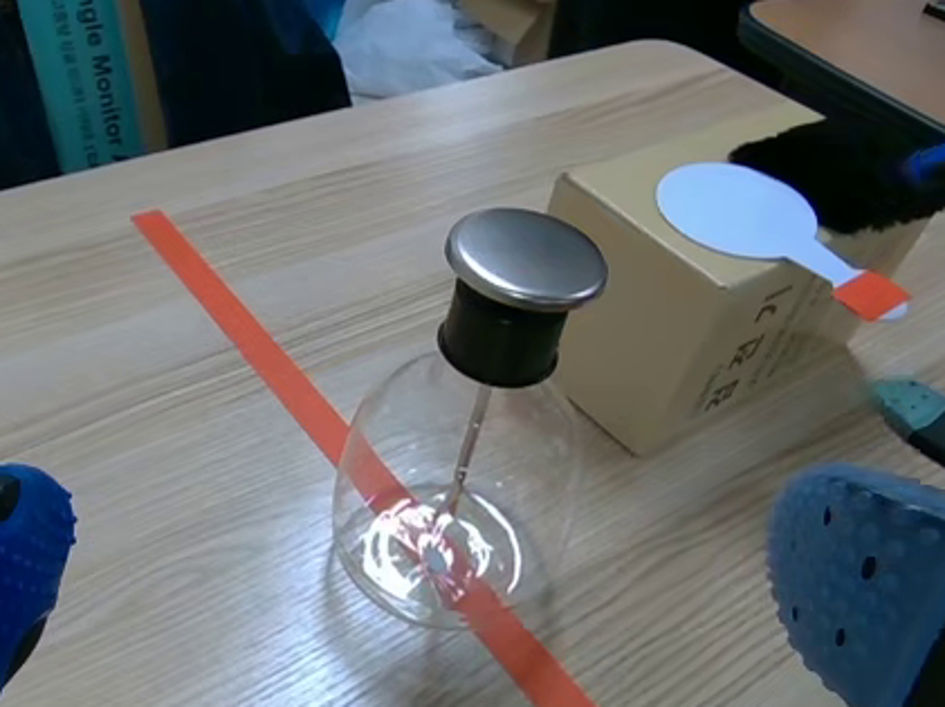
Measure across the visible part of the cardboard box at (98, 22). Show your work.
Actual size ≈ 8.0 cm
Endpoints: (27, 53), (138, 6)
Apparent size = sqrt((138 - 27)^2 + (53 - 6)^2) = 121 px
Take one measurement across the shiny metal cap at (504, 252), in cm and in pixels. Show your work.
Actual size ≈ 4.8 cm
Endpoints: (449, 234), (602, 285)
Apparent size = sqrt((602 - 449)^2 + (285 - 234)^2) = 161 px
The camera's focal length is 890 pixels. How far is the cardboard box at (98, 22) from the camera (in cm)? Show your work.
Depth = focal length * actual size / apparent size = 890 * 8.0 / 121 = 58.8 cm
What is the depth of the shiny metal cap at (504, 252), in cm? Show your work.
Depth = focal length * actual size / apparent size = 890 * 4.8 / 161 = 26.5 cm
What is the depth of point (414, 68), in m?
2.19
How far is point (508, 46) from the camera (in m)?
2.22
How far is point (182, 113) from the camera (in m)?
0.62
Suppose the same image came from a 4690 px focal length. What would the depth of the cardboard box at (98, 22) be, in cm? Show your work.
Depth = focal length * actual size / apparent size = 4690 * 8.0 / 121 = 310.1 cm
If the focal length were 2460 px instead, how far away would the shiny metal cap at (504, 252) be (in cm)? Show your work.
Depth = focal length * actual size / apparent size = 2460 * 4.8 / 161 = 73.3 cm
